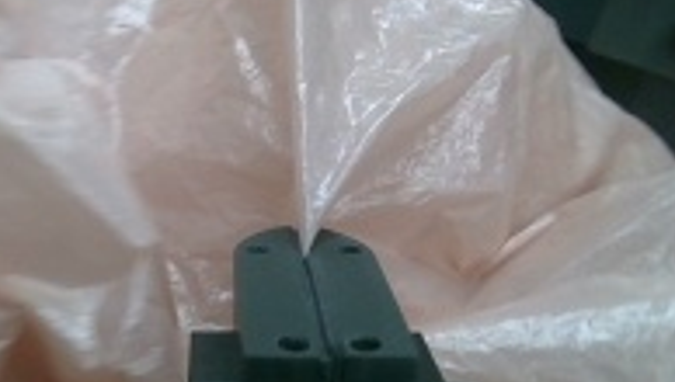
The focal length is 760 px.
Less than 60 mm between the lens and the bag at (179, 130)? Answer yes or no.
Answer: No
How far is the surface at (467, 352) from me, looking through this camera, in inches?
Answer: 4.1 in
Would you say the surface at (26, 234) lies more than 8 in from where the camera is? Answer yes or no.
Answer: No
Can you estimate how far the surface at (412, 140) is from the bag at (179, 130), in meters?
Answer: 0.042 m
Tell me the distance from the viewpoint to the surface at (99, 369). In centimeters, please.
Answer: 11.4 cm
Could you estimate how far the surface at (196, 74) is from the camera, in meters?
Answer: 0.139 m
